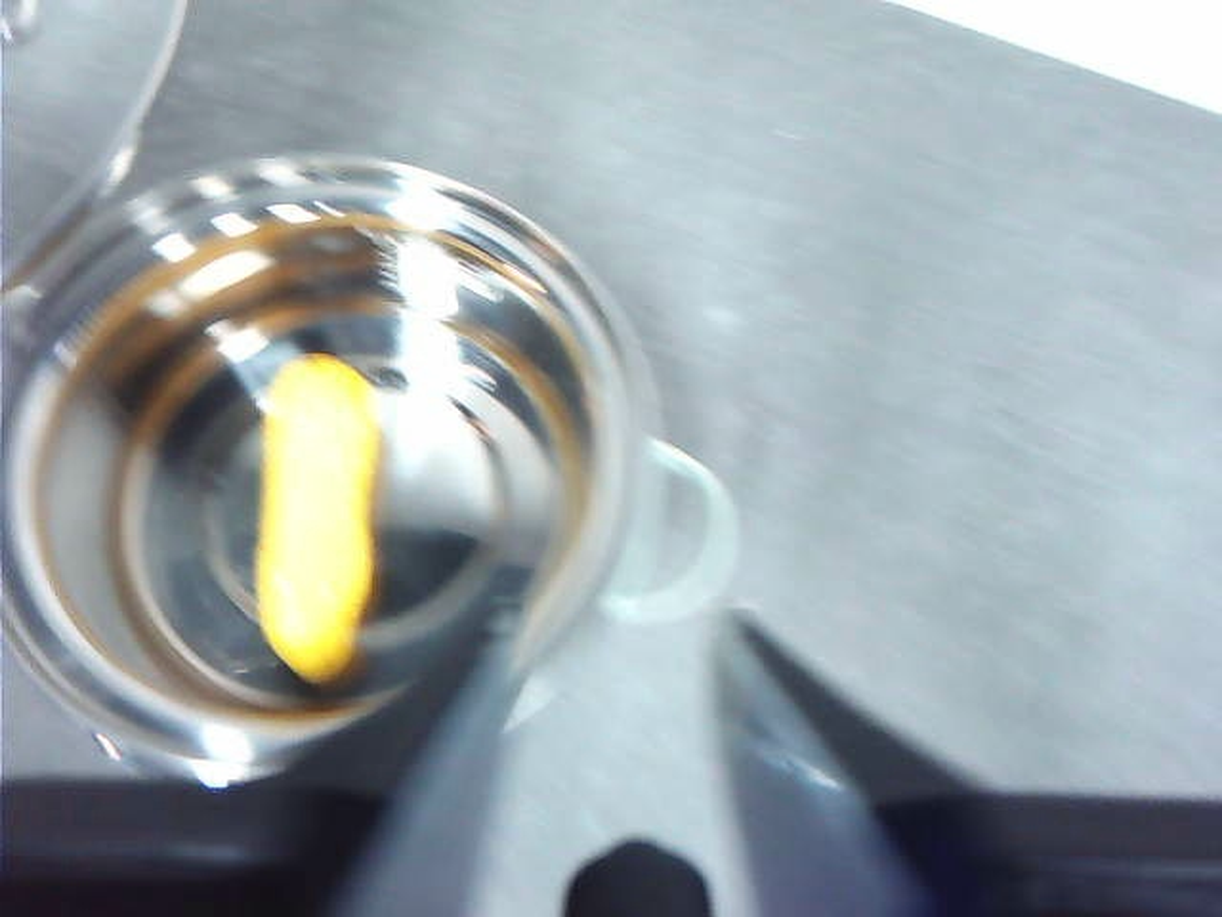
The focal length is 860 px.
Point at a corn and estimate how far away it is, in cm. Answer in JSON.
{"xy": [319, 518], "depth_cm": 35.5}
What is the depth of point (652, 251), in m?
0.524
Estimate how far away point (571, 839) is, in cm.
9.4
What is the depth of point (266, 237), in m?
0.368
